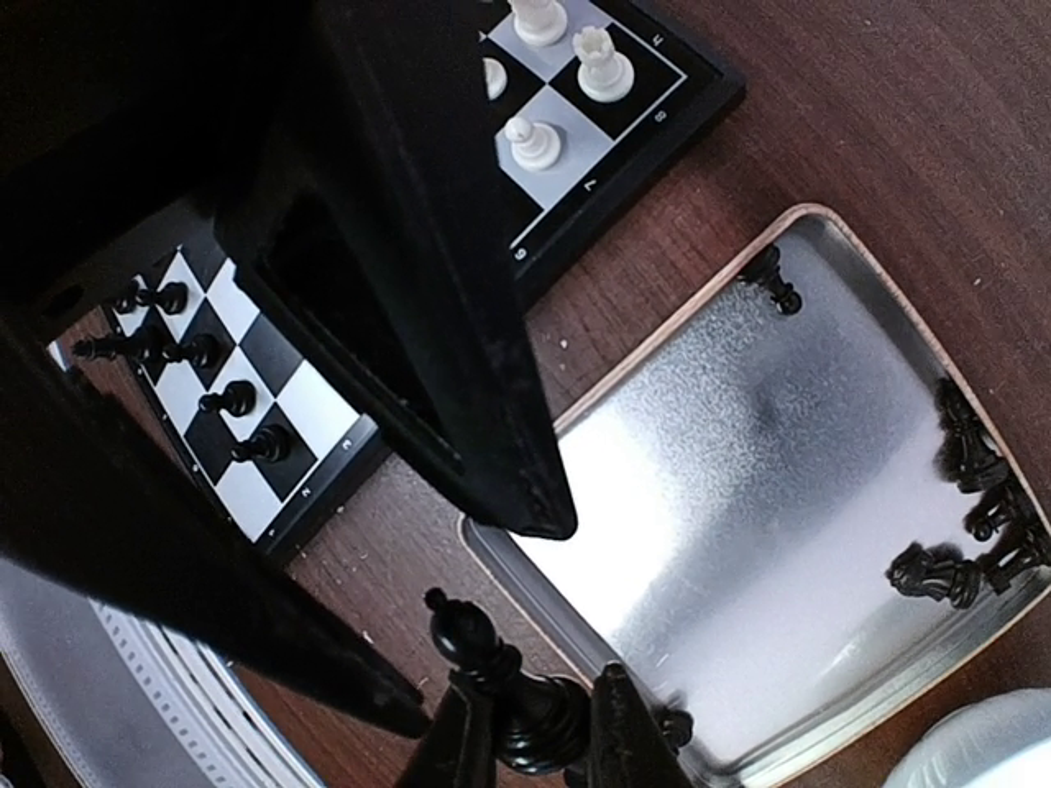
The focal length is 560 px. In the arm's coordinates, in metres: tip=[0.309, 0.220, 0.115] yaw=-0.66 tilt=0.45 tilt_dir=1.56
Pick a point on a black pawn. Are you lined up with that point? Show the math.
Black pawn: at (235, 401)
Going straight down, the gripper lands at: (543, 688)
Error right in the image ≈ -0.156 m
Error up in the image ≈ 0.046 m
Image right, in the arm's axes = (cos(yaw), sin(yaw)) = (cos(-0.66), sin(-0.66)) = (0.790, -0.613)
Image up, in the arm's axes = (-sin(yaw), cos(yaw)) = (0.613, 0.790)
Move = error right × image right + error up × image up = -0.156 × (0.790, -0.613) + 0.046 × (0.613, 0.790) = (-0.095, 0.132) m
New position = tip + move = (0.309, 0.220) + (-0.095, 0.132) = (0.214, 0.352) m
Distance to move = √((-0.095)² + 0.132²) = 0.163 m
Lined up (within 0.02 m)? 0.163 ≥ 0.02, so no
